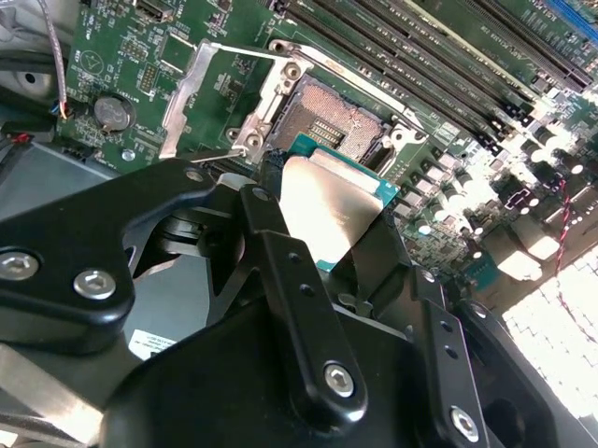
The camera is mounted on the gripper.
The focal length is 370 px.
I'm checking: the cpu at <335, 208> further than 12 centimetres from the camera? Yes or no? yes
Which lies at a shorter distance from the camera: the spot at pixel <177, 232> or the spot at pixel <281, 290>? spot at pixel <281, 290>
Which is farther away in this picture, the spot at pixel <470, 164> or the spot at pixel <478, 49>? spot at pixel <470, 164>
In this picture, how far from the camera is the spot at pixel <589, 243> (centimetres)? 21.9
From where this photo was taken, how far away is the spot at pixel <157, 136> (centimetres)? 22.4
